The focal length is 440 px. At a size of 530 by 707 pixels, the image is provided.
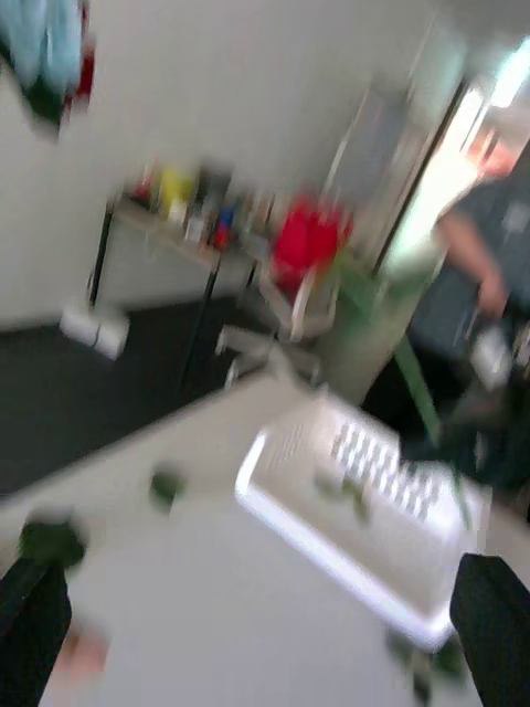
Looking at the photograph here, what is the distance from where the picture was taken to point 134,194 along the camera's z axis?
7.431 ft

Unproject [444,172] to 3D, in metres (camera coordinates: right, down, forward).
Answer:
(2.154, -2.147, 5.096)

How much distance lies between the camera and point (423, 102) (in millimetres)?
4477

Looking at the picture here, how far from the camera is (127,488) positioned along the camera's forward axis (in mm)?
667

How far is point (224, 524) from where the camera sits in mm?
673

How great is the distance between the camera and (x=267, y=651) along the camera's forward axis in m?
0.527

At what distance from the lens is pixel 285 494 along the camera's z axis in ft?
2.483

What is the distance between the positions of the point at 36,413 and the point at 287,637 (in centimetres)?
161.2

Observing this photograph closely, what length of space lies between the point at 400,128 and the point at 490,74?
5.071ft

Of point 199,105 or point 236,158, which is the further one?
point 236,158

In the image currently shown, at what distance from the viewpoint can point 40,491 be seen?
0.615 meters

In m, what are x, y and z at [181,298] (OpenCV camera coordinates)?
(-0.598, -0.406, 3.203)

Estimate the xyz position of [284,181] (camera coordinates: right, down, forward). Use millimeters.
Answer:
(167, -1327, 3329)

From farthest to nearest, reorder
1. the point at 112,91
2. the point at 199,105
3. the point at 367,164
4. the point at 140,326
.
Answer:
the point at 367,164, the point at 140,326, the point at 199,105, the point at 112,91

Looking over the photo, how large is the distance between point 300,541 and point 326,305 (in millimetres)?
1955

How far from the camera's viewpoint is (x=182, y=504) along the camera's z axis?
678mm

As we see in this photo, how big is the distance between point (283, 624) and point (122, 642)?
0.668 feet

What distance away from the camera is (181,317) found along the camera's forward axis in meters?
3.065

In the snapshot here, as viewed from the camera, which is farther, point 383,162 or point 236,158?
point 383,162

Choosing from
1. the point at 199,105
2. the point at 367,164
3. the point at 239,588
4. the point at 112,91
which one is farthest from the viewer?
the point at 367,164

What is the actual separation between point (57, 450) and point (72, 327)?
0.946m

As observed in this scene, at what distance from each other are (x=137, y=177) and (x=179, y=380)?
1105 millimetres

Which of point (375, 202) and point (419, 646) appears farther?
point (375, 202)
